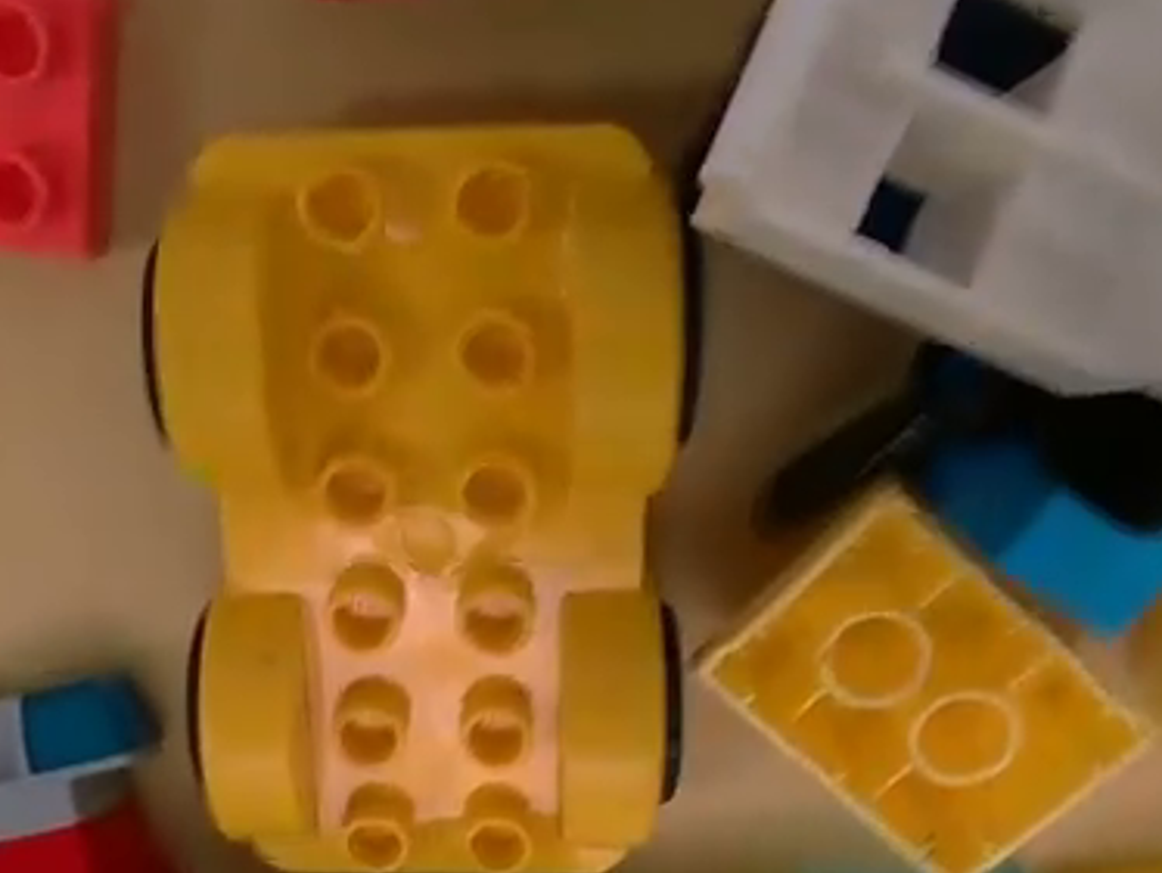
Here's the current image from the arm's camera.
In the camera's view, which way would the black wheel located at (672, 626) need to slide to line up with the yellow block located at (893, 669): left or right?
right
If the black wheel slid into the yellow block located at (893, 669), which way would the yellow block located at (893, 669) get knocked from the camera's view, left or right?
right
